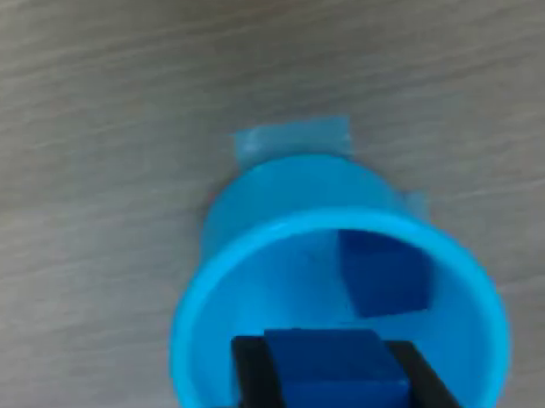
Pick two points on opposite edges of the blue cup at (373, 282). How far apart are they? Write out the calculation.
True size ≈ 8.5 cm
Opposite edges: (189, 284), (491, 281)
Apparent size = √((491 − 189)² + (284 − 281)²) = 302 px
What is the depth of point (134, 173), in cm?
28.0
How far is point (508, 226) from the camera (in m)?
0.279
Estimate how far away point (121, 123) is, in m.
0.274
